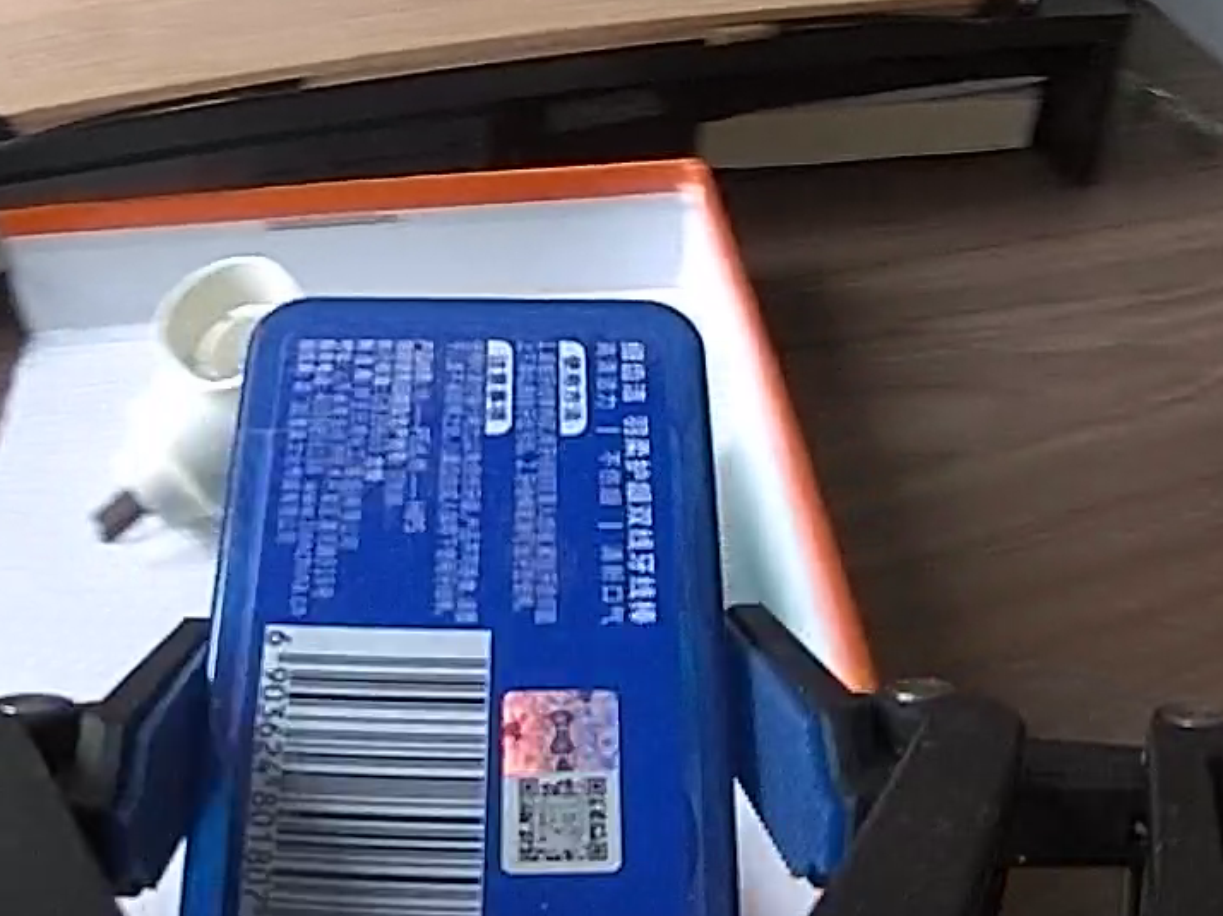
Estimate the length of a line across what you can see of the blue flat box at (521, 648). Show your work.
Physical size ≈ 5.2 cm
Opposite edges: (211, 648), (730, 648)
Size in pixels = 730 − 211 = 519 px
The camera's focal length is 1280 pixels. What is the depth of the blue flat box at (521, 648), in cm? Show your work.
Distance from the camera = focal length × physical size / size in pixels = 1280 × 5.2 / 519 = 12.8 cm
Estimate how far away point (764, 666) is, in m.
0.116
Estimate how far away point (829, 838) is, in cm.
9.3
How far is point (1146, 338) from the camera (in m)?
0.396
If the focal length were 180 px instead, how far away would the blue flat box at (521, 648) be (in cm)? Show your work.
Distance from the camera = focal length × physical size / size in pixels = 180 × 5.2 / 519 = 1.8 cm
